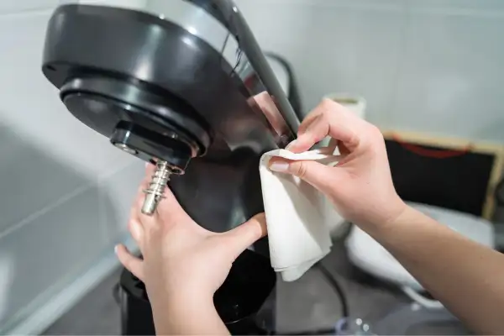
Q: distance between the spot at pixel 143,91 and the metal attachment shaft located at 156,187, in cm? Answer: 12.4
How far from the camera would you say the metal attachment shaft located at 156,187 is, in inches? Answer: 31.8
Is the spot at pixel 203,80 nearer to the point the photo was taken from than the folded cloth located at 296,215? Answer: yes
